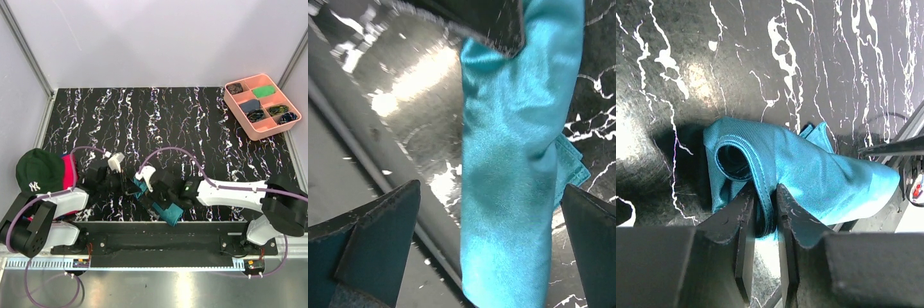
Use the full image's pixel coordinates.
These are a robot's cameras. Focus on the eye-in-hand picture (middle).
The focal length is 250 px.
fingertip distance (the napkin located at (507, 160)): 0.8 inches.
